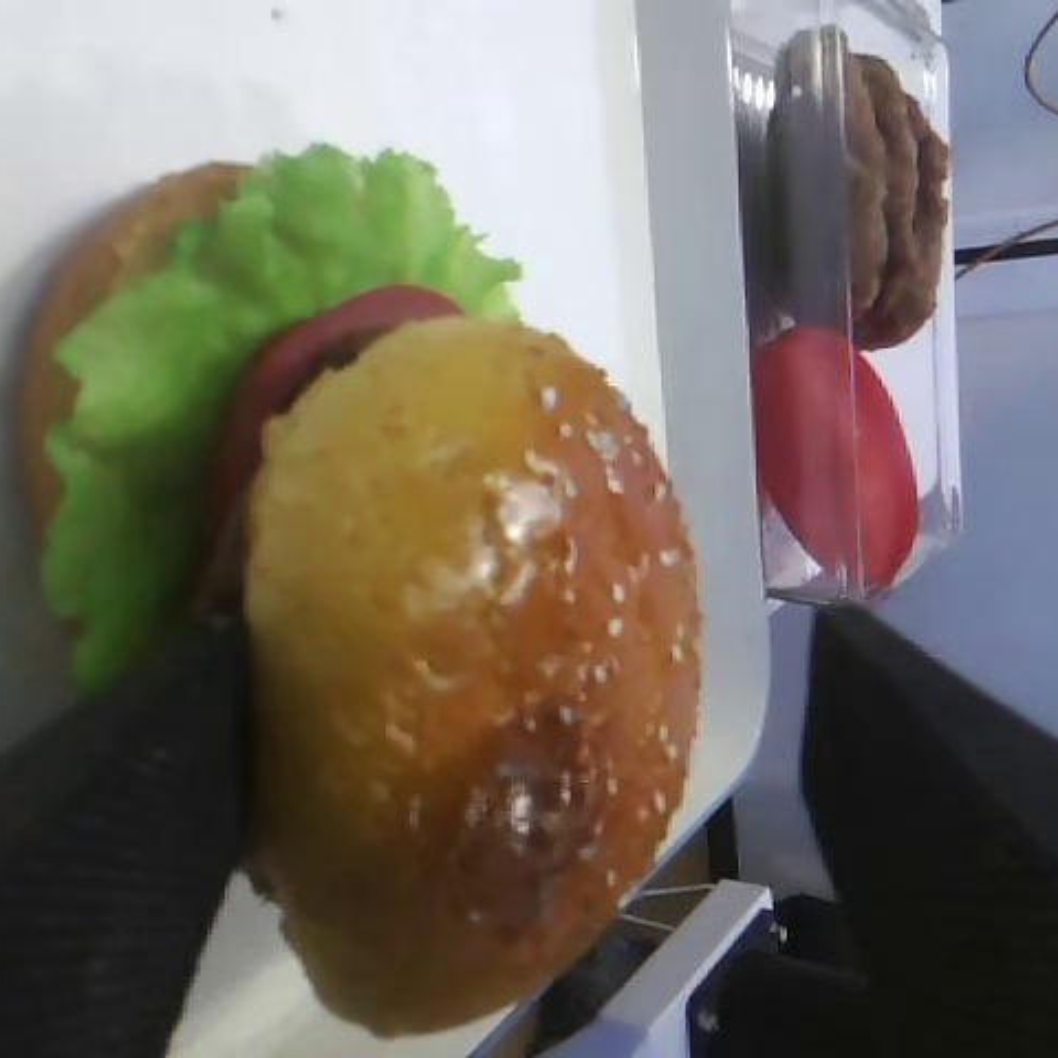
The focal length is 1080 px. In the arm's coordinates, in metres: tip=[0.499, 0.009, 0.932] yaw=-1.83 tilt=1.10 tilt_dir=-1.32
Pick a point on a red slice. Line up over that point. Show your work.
Red slice: pixel (331, 340)
Spot straight below the gripper: (530, 727)
Offset right in the image ≈ 0.003 m
Offset up in the image ≈ 0.047 m
Image right, in the arm's axes = (cos(yaw), sin(yaw)) = (cos(-1.83), sin(-1.83)) = (-0.256, -0.967)
Image up, in the arm's axes = (-sin(yaw), cos(yaw)) = (0.967, -0.256)
Move = offset right × image right + offset up × image up = 0.003 × (-0.256, -0.967) + 0.047 × (0.967, -0.256) = (0.045, -0.015) m
Target = tip + move = (0.499, 0.009) + (0.045, -0.015) = (0.544, -0.006) m
Distance to move = √(0.045² + (-0.015)²) = 0.047 m
Lined up before the move (within 0.02 m)? 0.047 ≥ 0.02, so no
